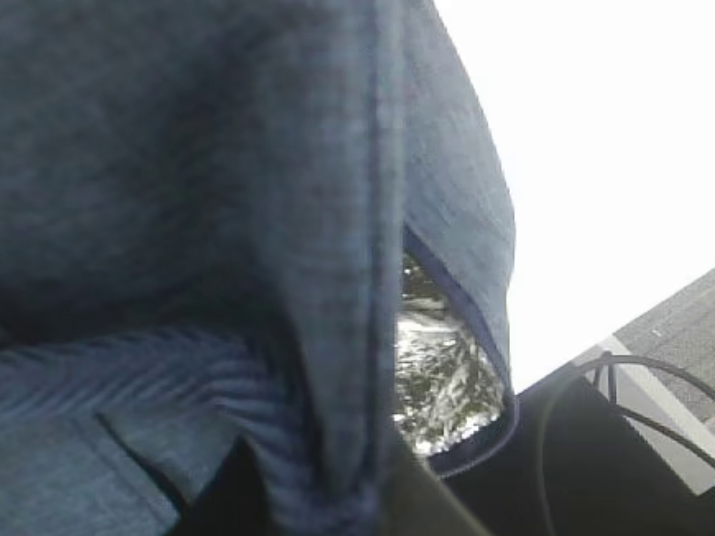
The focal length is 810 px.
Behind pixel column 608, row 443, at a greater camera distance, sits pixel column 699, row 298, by 64.8 centimetres.
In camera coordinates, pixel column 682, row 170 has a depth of 36.7 centimetres.
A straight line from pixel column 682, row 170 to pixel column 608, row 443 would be 37.3 centimetres long.
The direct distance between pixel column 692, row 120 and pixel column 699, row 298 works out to 105.5 centimetres.
